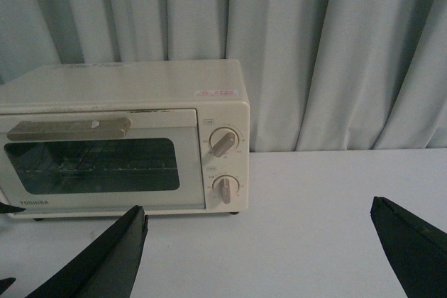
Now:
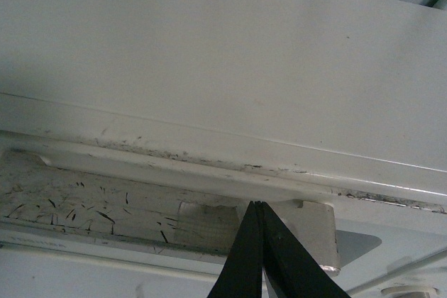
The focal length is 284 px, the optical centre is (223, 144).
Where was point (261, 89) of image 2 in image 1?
[109, 92]
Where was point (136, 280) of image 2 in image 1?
[90, 229]
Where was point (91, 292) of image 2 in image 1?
[63, 237]
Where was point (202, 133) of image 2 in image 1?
[82, 103]
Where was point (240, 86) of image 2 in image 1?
[101, 93]
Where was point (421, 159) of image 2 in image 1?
[157, 98]
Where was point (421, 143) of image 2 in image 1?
[161, 95]
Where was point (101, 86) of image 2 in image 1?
[52, 98]
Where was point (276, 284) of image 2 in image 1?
on the gripper
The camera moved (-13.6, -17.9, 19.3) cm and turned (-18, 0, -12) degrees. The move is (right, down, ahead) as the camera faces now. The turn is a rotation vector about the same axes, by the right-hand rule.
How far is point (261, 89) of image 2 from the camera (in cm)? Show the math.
Match in image 1: (109, 92)
Lens distortion: small
Without the rotation = (109, 92) rotated by (18, 0, 12) degrees = (119, -36)
Disparity in x = 119 - 261 = -142 px
Pixels from centre = 119 - 223 = -104 px
Depth = (focal length * move right - pixels from centre * move ahead) / disparity = (284 * (-13.6) - (-104) * 19.3) / (-142) = (-3862.4 - (-2007.2)) / (-142) = -1855.2 / (-142) = 13.1 cm
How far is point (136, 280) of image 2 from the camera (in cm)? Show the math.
Match in image 1: (90, 229)
Lens distortion: small
Without the rotation = (90, 229) rotated by (18, 0, 12) degrees = (88, 110)
Disparity in y = 110 - 280 = -170 px
Pixels from centre = 110 - 144 = -34 px
Depth = (focal length * move down - pixels from centre * move ahead) / disparity = (284 * (-17.9) - (-34) * 19.3) / (-170) = (-5083.6 - (-656.2)) / (-170) = -4427.4 / (-170) = 26.0 cm
